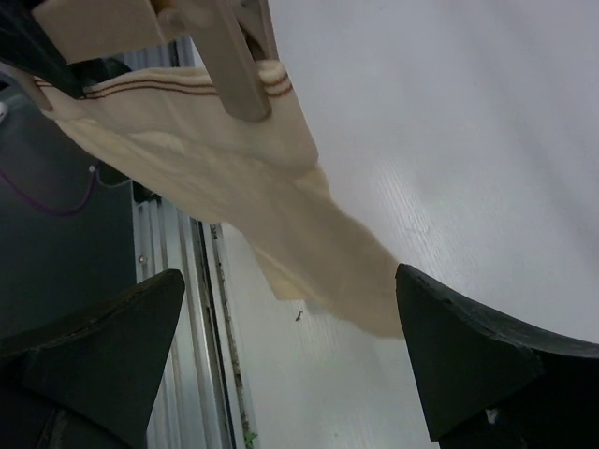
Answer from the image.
Looking through the camera, the spot at pixel (x=197, y=195) is about 293 millimetres away.
Of the two, the spot at pixel (x=240, y=119) and the spot at pixel (x=284, y=436), the farther is the spot at pixel (x=284, y=436).
From the viewpoint of this photo, the spot at pixel (x=372, y=137) is 436 millimetres away.
